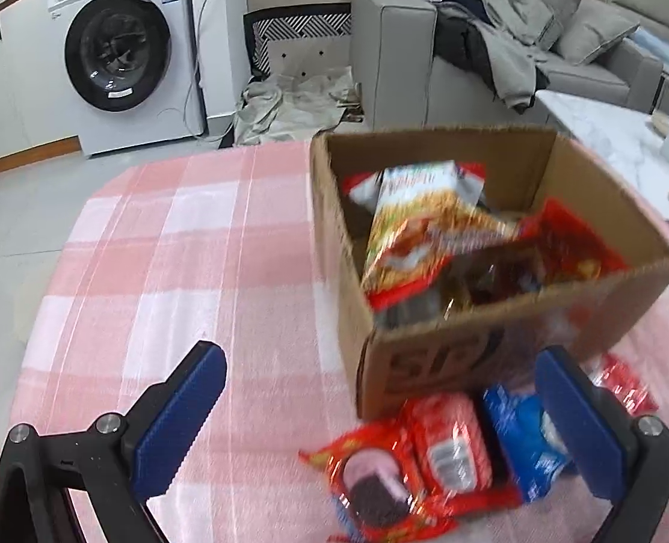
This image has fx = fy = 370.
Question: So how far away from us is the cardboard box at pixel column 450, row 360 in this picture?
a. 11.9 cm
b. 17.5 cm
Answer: b

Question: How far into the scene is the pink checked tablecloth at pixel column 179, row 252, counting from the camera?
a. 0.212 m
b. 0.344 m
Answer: b

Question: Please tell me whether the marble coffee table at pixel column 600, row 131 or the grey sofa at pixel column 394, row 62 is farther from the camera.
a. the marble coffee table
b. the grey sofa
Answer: b

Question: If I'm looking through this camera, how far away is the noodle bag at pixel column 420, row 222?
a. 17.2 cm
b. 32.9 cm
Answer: a

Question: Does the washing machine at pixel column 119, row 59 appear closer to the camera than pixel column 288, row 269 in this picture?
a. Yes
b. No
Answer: b

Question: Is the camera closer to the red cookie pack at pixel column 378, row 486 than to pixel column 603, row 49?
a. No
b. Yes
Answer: b

